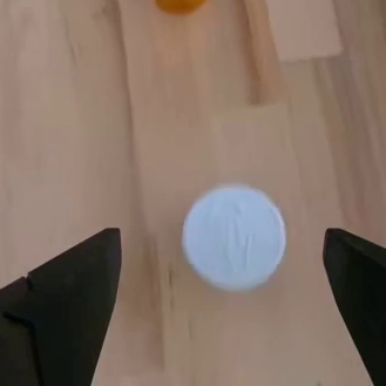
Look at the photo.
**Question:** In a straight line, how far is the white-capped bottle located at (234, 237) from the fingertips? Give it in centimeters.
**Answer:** 3

